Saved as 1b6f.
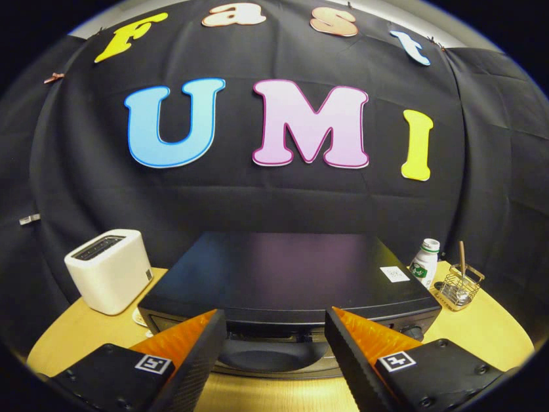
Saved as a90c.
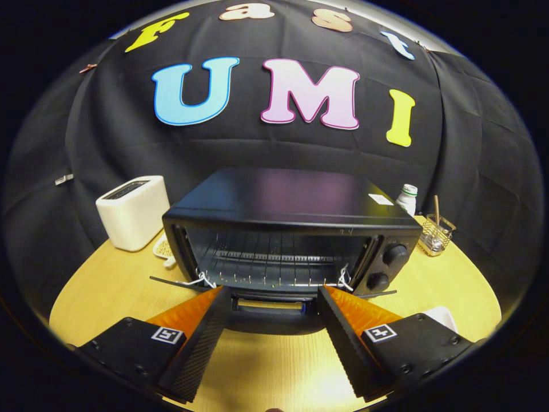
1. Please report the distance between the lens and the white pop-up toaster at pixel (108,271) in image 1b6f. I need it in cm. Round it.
31 cm
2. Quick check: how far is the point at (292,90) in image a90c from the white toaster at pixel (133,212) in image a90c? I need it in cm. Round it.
63 cm
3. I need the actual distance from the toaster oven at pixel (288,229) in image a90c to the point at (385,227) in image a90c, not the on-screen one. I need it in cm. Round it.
11 cm
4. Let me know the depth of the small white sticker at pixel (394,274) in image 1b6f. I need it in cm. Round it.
22 cm
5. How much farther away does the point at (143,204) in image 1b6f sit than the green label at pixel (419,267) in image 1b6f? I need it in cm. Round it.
24 cm
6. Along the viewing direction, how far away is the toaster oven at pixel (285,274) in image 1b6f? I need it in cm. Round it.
23 cm
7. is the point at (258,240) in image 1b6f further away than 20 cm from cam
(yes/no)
yes
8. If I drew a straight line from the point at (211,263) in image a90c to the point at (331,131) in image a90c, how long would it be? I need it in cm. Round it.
61 cm
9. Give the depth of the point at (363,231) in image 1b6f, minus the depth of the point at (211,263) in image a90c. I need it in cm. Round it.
39 cm
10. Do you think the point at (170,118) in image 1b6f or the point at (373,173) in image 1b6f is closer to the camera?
the point at (170,118) in image 1b6f
